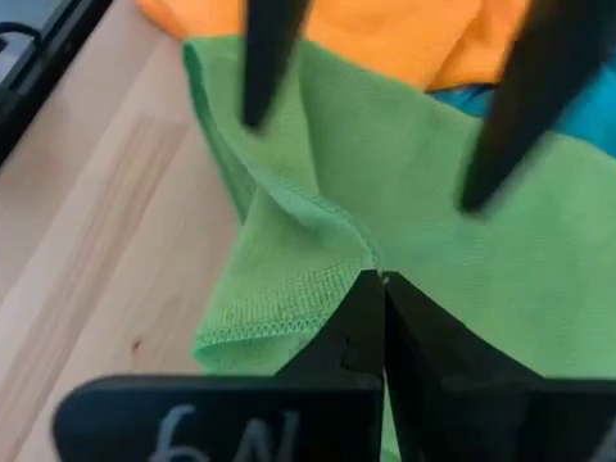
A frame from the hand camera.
| 3D distance between the spot at (91, 300) and the spot at (158, 254) | 4.1 cm |
| range the spot at (313, 90) to the spot at (598, 362) | 20.7 cm |
| further back: the spot at (598, 362) or the spot at (86, 71) | the spot at (86, 71) |
| depth to the spot at (91, 300) | 23.0 cm |
| sensor-to-spot at (313, 90) distance | 23.1 cm |
